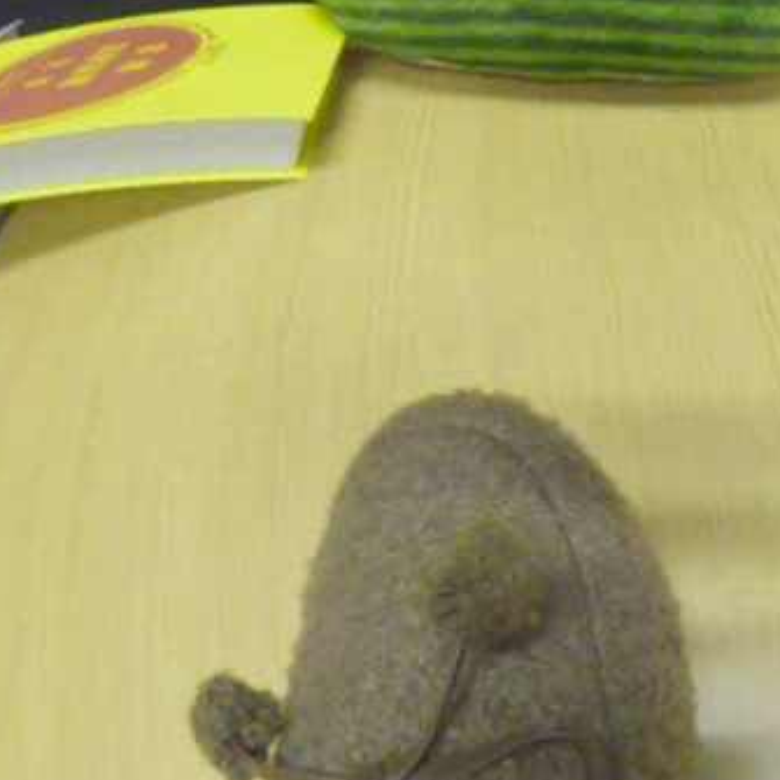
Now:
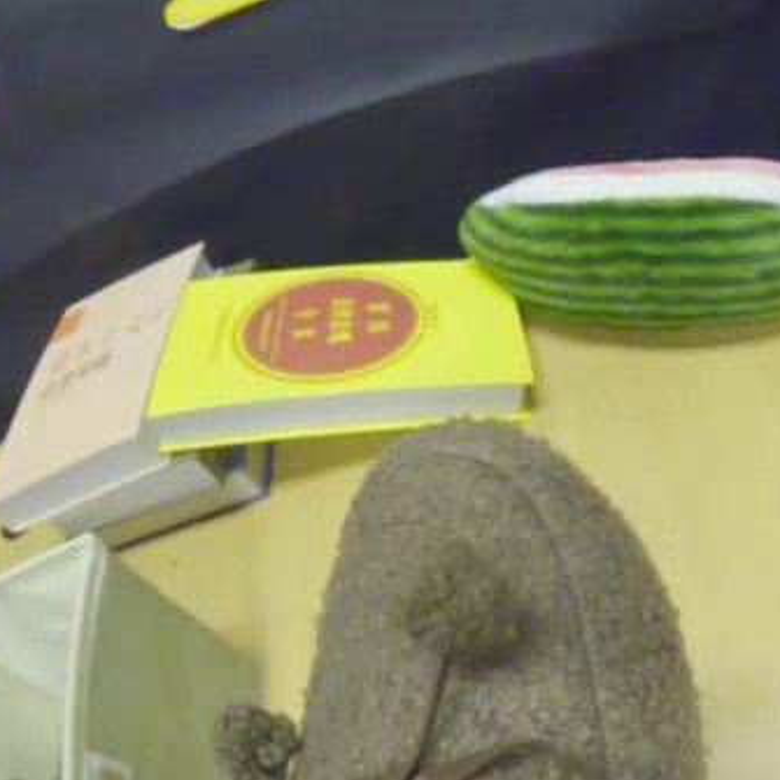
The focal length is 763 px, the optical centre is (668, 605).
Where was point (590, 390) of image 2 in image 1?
[419, 144]
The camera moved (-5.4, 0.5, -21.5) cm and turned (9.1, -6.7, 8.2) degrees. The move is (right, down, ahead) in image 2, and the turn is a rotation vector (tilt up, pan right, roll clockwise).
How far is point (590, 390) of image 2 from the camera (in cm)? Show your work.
In image 1: (419, 144)
Lens distortion: too large to triangulate
Depth ≈ 51.8 cm
